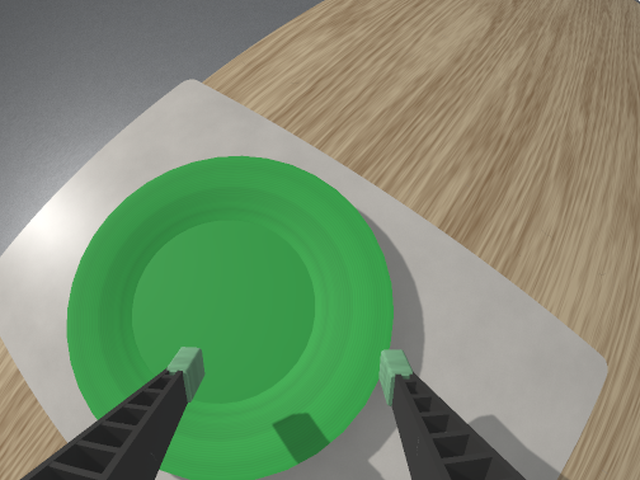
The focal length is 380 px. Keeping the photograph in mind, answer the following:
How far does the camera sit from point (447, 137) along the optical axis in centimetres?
27.8

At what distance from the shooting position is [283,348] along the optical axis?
20.3 cm

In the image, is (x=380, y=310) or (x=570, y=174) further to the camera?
(x=570, y=174)

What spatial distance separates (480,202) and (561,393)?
143 millimetres

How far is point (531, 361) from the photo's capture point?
0.661 feet

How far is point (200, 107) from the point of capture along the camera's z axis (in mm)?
292

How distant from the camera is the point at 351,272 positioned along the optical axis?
215 millimetres

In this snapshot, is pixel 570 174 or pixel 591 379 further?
pixel 570 174

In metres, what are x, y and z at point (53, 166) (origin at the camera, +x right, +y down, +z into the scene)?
(-1.019, -0.295, 1.175)

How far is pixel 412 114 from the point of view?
0.29 meters

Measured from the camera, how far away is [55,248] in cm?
23.4

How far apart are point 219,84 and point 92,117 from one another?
1.34 meters

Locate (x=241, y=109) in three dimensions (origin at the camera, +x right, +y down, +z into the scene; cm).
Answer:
(-6.3, -10.6, 28.9)

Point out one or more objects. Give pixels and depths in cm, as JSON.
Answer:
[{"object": "plate", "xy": [241, 300], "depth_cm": 21.5}]

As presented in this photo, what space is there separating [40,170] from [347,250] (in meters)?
1.49

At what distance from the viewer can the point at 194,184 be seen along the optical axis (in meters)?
0.24

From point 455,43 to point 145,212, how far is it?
1.101 ft
